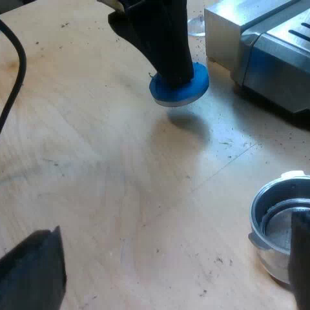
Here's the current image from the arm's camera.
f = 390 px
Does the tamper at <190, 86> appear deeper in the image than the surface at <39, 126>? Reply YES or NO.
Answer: NO
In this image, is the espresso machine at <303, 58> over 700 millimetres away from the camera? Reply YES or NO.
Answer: NO
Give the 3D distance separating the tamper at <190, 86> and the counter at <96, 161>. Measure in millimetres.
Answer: It's about 100 millimetres.
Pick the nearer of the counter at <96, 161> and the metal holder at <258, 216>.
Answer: That would be the metal holder.
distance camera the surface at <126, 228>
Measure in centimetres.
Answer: It's about 27.9 centimetres away.
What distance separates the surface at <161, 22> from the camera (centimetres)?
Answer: 27.0 centimetres or so.
